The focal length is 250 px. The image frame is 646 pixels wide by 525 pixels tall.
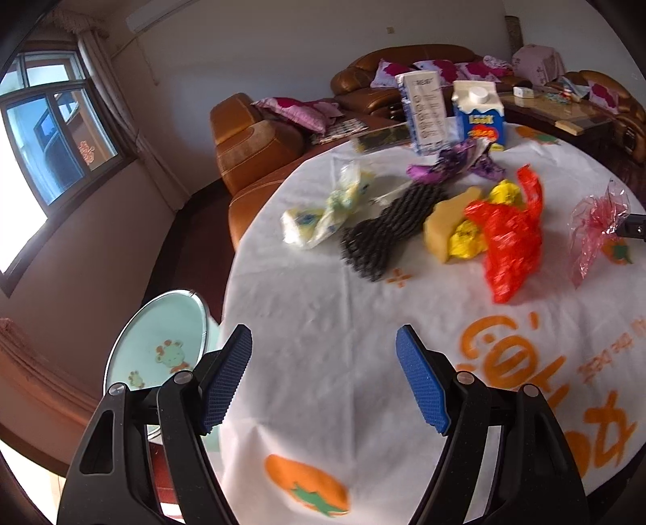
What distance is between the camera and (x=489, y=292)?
0.515ft

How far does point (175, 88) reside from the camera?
1677 millimetres

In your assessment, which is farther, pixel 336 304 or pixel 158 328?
pixel 158 328

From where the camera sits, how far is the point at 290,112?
124.7cm

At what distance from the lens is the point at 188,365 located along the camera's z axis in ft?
1.241

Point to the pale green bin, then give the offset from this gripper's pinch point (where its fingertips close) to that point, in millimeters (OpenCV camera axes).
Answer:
(162, 343), offset (-269, 96, 208)

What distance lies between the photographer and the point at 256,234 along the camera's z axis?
11.86 inches

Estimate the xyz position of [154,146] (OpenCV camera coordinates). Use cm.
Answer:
(-174.4, -122.7, 192.0)

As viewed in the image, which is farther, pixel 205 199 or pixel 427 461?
pixel 205 199

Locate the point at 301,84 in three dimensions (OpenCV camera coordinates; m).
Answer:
(-0.227, -1.888, 2.088)

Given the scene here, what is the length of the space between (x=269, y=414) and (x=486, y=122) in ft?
1.427

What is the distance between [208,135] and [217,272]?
5.356 feet

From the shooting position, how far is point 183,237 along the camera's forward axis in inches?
79.66

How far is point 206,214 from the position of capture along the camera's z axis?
2155 mm

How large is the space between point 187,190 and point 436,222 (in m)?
2.780

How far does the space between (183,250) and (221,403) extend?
2082 mm

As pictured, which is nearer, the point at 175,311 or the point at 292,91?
the point at 175,311

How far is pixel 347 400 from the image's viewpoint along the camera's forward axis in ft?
0.426
